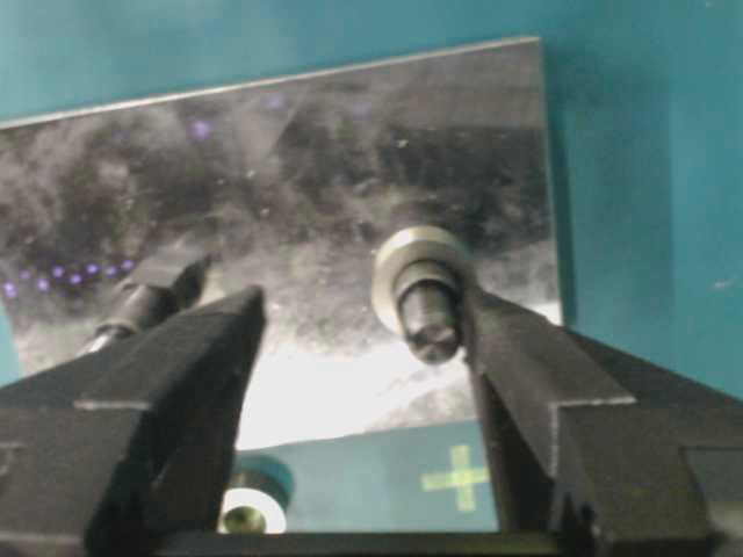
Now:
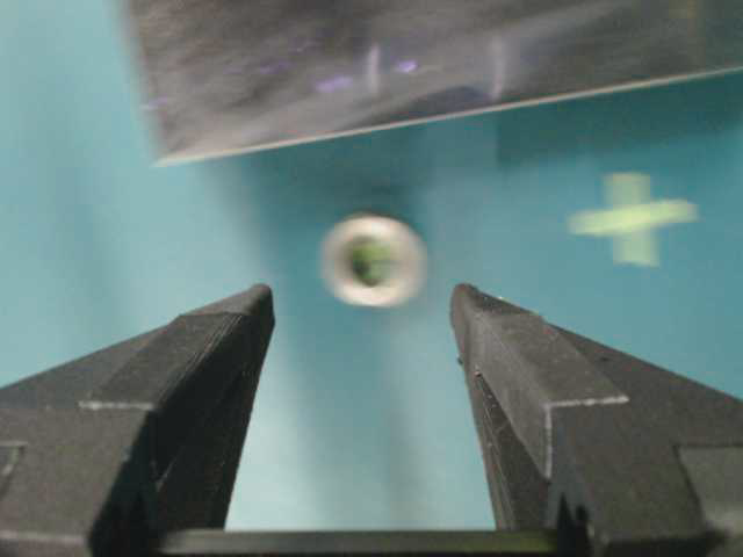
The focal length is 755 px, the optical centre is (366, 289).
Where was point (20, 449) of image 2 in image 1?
on the gripper
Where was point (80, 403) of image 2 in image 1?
on the gripper
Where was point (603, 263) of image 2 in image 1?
[432, 506]
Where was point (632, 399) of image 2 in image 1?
on the gripper
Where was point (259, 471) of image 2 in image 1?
out of view
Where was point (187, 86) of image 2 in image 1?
hidden
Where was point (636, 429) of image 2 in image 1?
on the gripper
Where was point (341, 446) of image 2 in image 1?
out of view
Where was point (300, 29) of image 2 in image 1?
hidden
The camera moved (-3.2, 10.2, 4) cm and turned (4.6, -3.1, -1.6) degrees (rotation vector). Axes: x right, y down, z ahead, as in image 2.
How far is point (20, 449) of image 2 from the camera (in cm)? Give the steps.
In image 1: it moves with the camera, so can't triangulate
Depth by eye ≈ 8.0 cm
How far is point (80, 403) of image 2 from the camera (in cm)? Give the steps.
In image 1: it moves with the camera, so can't triangulate
Depth by eye ≈ 8.9 cm
